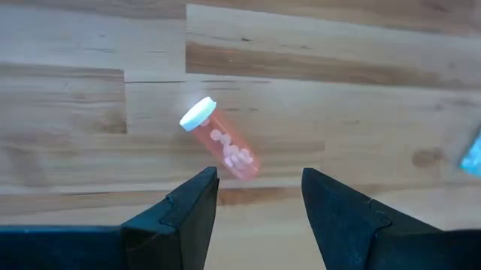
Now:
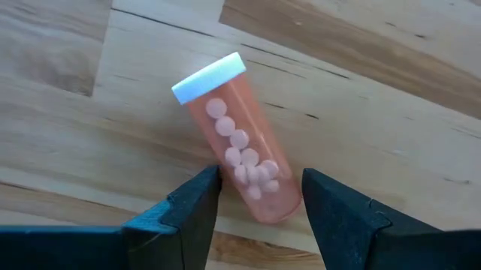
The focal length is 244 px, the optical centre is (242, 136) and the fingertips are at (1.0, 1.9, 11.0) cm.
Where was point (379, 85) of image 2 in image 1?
[288, 81]
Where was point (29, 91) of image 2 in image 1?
[92, 139]
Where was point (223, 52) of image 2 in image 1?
[194, 88]
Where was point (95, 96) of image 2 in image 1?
[129, 132]
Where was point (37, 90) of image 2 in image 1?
[96, 137]
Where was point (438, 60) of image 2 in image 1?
[319, 57]
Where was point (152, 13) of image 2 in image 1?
[148, 78]
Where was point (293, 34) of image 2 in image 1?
[229, 67]
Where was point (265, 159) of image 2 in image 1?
[241, 148]
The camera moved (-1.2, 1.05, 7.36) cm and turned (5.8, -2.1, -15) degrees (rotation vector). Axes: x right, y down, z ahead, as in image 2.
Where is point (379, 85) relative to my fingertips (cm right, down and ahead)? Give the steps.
Same point in image 1: (288, 81)
Lens distortion: small
Without the rotation = (288, 81) rotated by (-5.8, 2.1, 15) degrees = (306, 121)
Parallax in x = 306 − 379 = -73 px
Pixels from centre = 306 − 242 = 64 px
Depth = (focal length × move right − pixels from centre × move ahead) ÷ parallax = (244 × (-1.2) − 64 × 7.36) ÷ (-73) = (-292.8 − 471.04) ÷ (-73) = -763.84 ÷ (-73) = 10.5 cm
Right of the camera = (x − centre x) × depth ÷ focal length = (379 − 242) × 10.5 ÷ 244 = 5.9 cm
Down from the camera = (y − centre y) × depth ÷ focal length = (85 − 136) × 10.5 ÷ 244 = -2.2 cm
From the fingertips = (right, down, depth) − fingertips = (5.9, -2.2, 10.5) − (1.0, 1.9, 11.0) = (4.9, -4.1, -0.5) cm
Would the fingertips close on that exact spot? no
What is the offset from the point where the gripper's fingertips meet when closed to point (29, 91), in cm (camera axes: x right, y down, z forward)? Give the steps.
Same point in image 1: (92, 139)
Lens distortion: small
Without the rotation = (92, 139) rotated by (-5.8, 2.1, 15) degrees = (105, 126)
Parallax in x = 105 − 29 = 76 px
Pixels from centre = 105 − 242 = -137 px
Depth = (focal length × move right − pixels from centre × move ahead) ÷ parallax = (244 × (-1.2) − (-137) × 7.36) ÷ 76 = (-292.8 − (-1008.32)) ÷ 76 = 715.52 ÷ 76 = 9.4 cm
Right of the camera = (x − centre x) × depth ÷ focal length = (29 − 242) × 9.4 ÷ 244 = -8.2 cm
Down from the camera = (y − centre y) × depth ÷ focal length = (91 − 136) × 9.4 ÷ 244 = -1.7 cm
From the fingertips = (right, down, depth) − fingertips = (-8.2, -1.7, 9.4) − (1.0, 1.9, 11.0) = (-9.2, -3.6, -1.6) cm
Would the fingertips close on that exact spot? no
